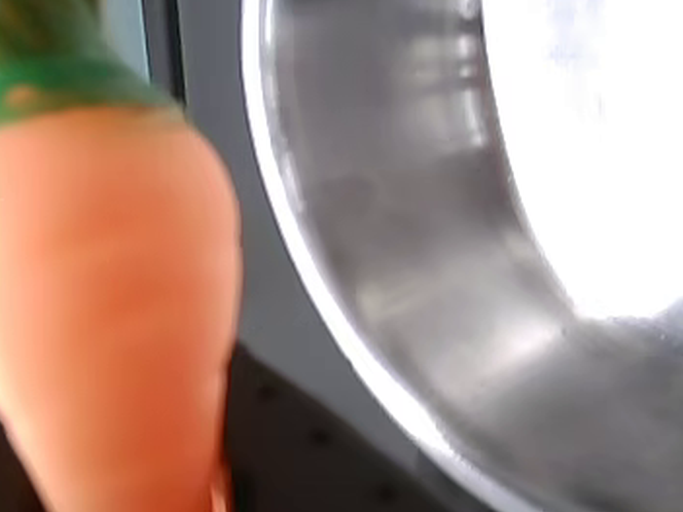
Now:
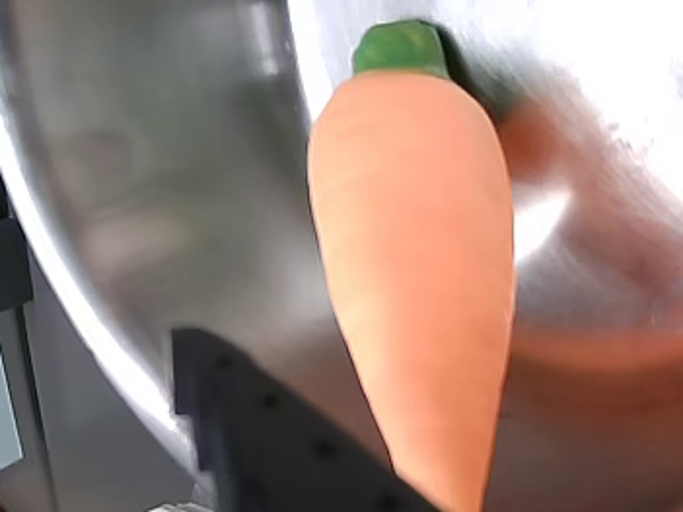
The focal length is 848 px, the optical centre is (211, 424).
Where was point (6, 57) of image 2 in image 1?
[283, 125]
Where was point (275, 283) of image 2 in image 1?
[488, 314]
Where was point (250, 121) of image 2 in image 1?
[463, 183]
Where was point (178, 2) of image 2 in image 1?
[408, 85]
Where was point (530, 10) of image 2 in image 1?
[677, 102]
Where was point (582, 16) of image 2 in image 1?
out of view
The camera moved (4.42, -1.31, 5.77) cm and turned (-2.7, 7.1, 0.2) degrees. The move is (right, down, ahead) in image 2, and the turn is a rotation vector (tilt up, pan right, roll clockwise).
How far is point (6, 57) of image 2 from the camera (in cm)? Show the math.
In image 1: (283, 125)
Lens distortion: too large to triangulate
Depth by eye ≈ 19.7 cm
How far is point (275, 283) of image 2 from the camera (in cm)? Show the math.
In image 1: (488, 314)
Lens distortion: too large to triangulate
Depth by eye ≈ 23.3 cm
